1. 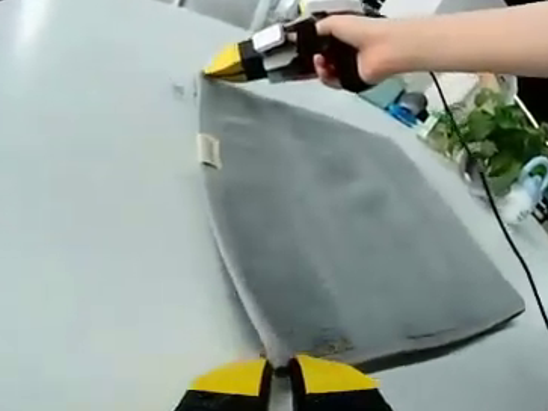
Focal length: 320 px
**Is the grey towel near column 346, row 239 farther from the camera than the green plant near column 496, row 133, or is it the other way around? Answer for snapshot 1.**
The green plant.

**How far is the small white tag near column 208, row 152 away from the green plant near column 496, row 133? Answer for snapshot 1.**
31.4 in.

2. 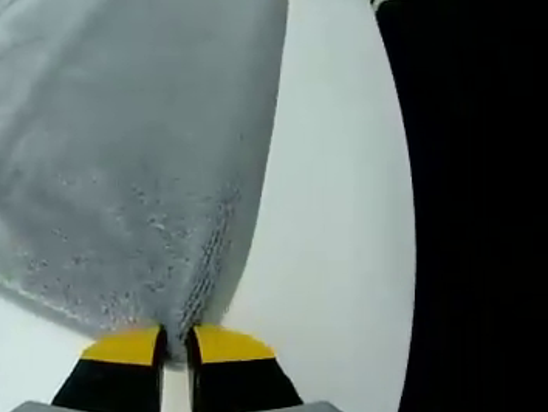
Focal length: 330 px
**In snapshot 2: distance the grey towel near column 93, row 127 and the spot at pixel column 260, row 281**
4.7 in.

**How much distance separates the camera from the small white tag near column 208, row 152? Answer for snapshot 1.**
9.0 in.

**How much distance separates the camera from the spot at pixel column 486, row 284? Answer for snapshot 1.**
11.2 in.

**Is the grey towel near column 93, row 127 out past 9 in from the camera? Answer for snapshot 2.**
No.

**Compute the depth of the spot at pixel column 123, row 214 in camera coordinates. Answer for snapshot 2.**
5.4 in.

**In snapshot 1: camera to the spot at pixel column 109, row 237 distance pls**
5.5 in.

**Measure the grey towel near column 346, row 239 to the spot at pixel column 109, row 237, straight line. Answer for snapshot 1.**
6.2 in.

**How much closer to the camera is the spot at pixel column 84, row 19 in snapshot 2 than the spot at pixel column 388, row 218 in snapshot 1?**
3.4 in.

